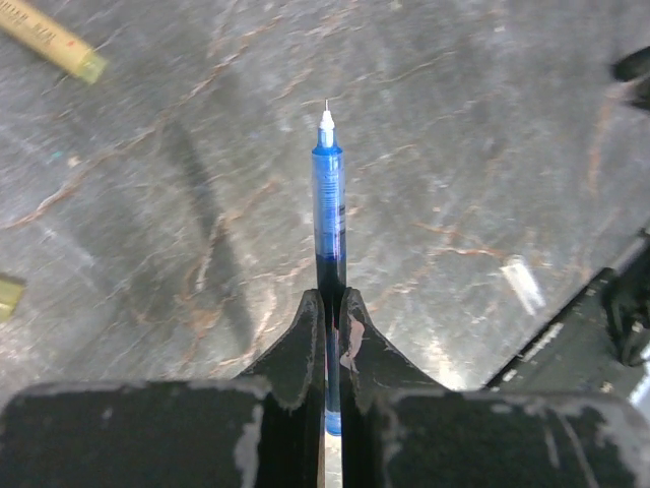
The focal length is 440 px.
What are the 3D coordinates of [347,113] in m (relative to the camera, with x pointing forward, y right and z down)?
(0.213, 0.011, -0.063)

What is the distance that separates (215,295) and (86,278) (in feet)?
0.159

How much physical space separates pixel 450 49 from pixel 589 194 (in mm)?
163

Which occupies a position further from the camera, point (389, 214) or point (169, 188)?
point (389, 214)

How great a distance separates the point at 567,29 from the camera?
293 mm

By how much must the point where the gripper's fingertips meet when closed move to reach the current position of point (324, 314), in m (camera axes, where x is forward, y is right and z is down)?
(-0.029, -0.003, 0.000)

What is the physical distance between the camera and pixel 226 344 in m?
0.191

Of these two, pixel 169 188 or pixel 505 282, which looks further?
pixel 505 282

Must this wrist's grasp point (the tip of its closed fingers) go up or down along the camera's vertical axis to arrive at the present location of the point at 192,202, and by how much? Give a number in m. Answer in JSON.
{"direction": "up", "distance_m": 0.036}

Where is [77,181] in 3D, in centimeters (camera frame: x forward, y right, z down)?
(16.0, -8.9, -2.3)

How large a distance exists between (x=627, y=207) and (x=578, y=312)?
4.00 inches

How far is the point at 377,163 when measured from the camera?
0.223m

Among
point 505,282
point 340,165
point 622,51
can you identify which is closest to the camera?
point 340,165

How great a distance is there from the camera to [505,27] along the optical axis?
0.864 feet

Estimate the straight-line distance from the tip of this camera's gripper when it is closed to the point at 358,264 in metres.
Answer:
0.073

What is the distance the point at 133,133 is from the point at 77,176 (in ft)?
0.083

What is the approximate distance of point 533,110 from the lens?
28.1cm

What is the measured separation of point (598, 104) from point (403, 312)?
22.8 cm

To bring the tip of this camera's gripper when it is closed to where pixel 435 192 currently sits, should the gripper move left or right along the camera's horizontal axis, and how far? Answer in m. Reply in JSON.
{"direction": "right", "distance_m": 0.058}

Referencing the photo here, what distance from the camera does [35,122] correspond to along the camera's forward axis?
0.502 ft

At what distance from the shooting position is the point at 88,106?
16.1cm

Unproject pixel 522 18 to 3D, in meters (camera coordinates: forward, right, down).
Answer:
(0.270, 0.125, -0.142)

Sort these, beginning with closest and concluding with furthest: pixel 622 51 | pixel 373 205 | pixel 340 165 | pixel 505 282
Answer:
pixel 340 165 → pixel 373 205 → pixel 505 282 → pixel 622 51

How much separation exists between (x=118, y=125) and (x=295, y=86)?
3.02 inches

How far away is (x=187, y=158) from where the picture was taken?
0.178 m

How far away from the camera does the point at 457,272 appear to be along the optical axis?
0.837 ft

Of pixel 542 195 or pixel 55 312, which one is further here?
pixel 542 195
